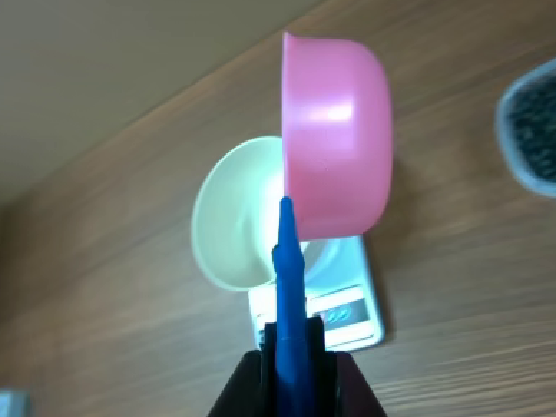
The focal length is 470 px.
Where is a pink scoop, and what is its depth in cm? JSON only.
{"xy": [336, 83], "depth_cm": 13.8}
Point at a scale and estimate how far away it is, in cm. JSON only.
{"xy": [341, 300], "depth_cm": 49.6}
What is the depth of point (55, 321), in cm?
81.0
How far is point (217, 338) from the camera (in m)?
0.60
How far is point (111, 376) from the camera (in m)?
0.69
